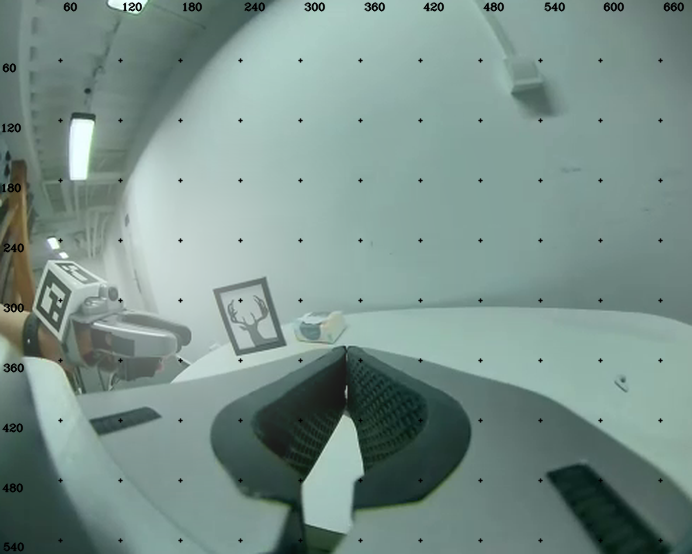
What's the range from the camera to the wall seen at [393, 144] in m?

0.515 metres

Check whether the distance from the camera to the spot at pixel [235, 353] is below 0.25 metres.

no

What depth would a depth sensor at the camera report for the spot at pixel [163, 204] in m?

1.285 metres

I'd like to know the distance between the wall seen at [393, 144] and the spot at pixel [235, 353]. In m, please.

0.748 metres

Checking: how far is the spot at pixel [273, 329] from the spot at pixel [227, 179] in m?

0.755 metres

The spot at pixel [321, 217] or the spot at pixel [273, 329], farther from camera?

the spot at pixel [321, 217]

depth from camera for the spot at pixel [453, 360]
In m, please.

0.375 metres

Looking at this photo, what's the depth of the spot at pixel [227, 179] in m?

0.862 metres

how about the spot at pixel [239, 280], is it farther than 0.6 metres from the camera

yes

